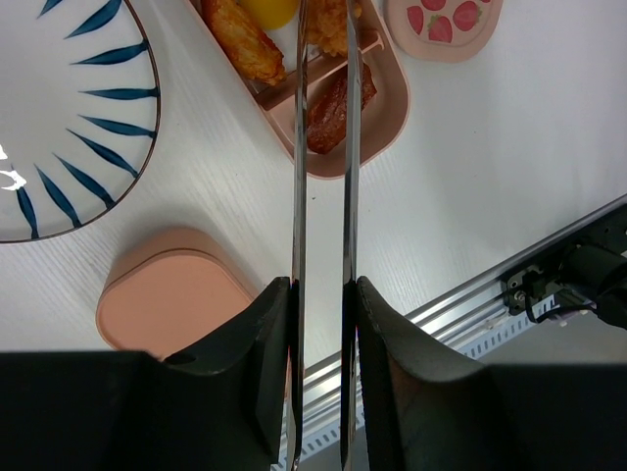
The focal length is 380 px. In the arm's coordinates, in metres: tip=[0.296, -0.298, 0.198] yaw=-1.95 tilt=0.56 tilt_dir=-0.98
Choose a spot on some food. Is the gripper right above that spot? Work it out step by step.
Food: at (253, 54)
Going straight down, the gripper lands at: (247, 173)
Error right in the picture ≈ 0.005 m
Error up in the picture ≈ 0.086 m
Picture right, in the arm's axes = (cos(yaw), sin(yaw)) = (cos(-1.95), sin(-1.95)) = (-0.370, -0.929)
Picture up, in the arm's axes = (-sin(yaw), cos(yaw)) = (0.929, -0.370)
Move = error right × picture right + error up × picture up = 0.005 × (-0.370, -0.929) + 0.086 × (0.929, -0.370) = (0.078, -0.036) m
Target = tip + move = (0.296, -0.298) + (0.078, -0.036) = (0.374, -0.334) m
Distance to move = √(0.078² + (-0.036)²) = 0.086 m
Lined up (within 0.02 m)? 0.086 ≥ 0.02, so no
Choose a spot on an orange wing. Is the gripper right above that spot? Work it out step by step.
Orange wing: at (323, 28)
Going straight down, the gripper lands at: (247, 173)
Error right in the picture ≈ 0.056 m
Error up in the picture ≈ 0.101 m
Picture right, in the arm's axes = (cos(yaw), sin(yaw)) = (cos(-1.95), sin(-1.95)) = (-0.370, -0.929)
Picture up, in the arm's axes = (-sin(yaw), cos(yaw)) = (0.929, -0.370)
Move = error right × picture right + error up × picture up = 0.056 × (-0.370, -0.929) + 0.101 × (0.929, -0.370) = (0.073, -0.089) m
Target = tip + move = (0.296, -0.298) + (0.073, -0.089) = (0.369, -0.387) m
Distance to move = √(0.073² + (-0.089)²) = 0.115 m
Lined up (within 0.02 m)? 0.115 ≥ 0.02, so no
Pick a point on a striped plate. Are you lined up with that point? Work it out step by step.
Striped plate: at (81, 98)
Going straight down, the gripper lands at: (247, 173)
Error right in the picture ≈ -0.103 m
Error up in the picture ≈ 0.061 m
Picture right, in the arm's axes = (cos(yaw), sin(yaw)) = (cos(-1.95), sin(-1.95)) = (-0.370, -0.929)
Picture up, in the arm's axes = (-sin(yaw), cos(yaw)) = (0.929, -0.370)
Move = error right × picture right + error up × picture up = -0.103 × (-0.370, -0.929) + 0.061 × (0.929, -0.370) = (0.095, 0.073) m
Target = tip + move = (0.296, -0.298) + (0.095, 0.073) = (0.391, -0.225) m
Distance to move = √(0.095² + 0.073²) = 0.120 m
Lined up (within 0.02 m)? 0.120 ≥ 0.02, so no
